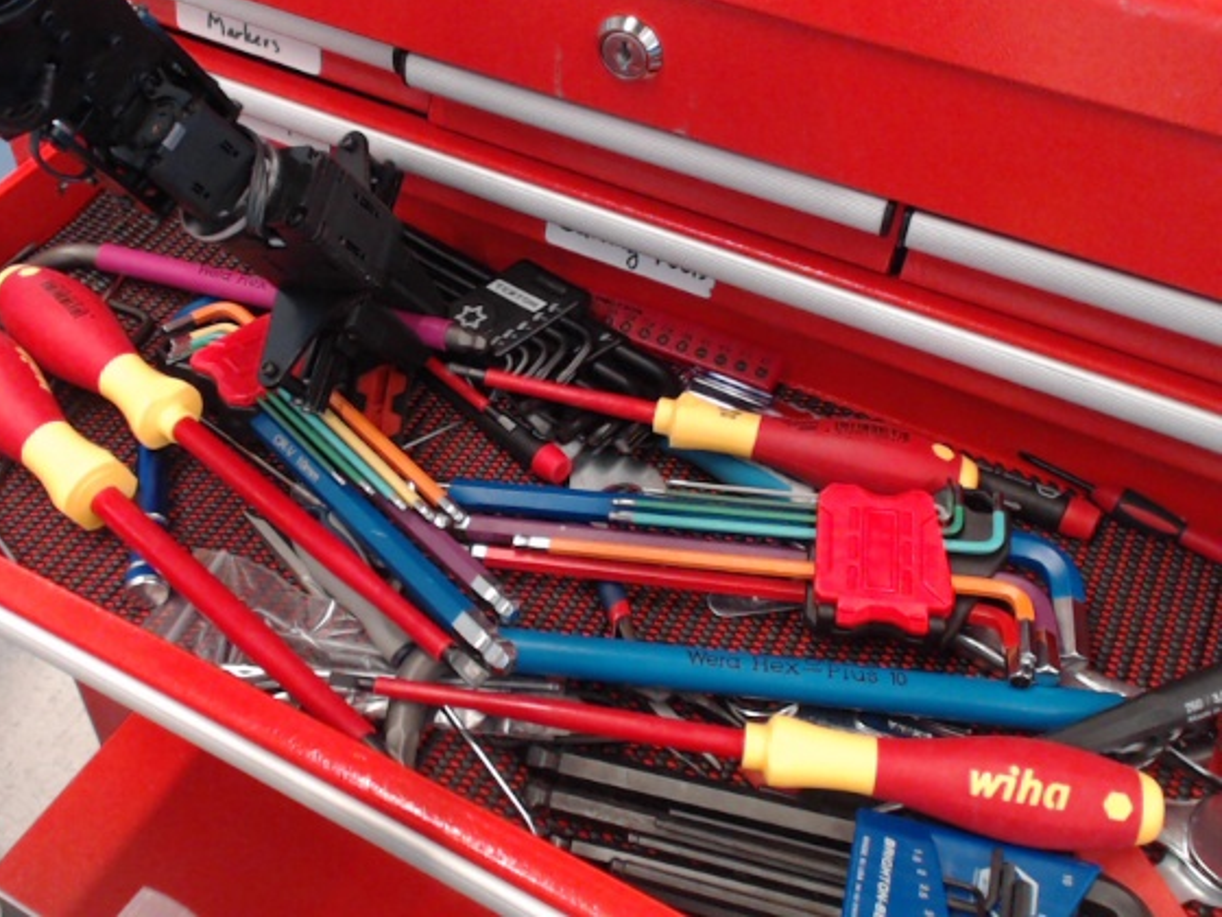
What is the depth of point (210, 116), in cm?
39.5
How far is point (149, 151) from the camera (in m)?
0.404
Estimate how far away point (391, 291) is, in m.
0.417
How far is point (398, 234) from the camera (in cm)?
41.9
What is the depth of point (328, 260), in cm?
40.4
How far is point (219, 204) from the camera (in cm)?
39.7
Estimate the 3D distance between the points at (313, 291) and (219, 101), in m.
0.065
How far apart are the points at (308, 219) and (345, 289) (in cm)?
2.6
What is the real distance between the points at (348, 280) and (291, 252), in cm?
1.9
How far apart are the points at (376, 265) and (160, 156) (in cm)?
7.2
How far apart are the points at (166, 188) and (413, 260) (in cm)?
7.9
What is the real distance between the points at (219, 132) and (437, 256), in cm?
8.3
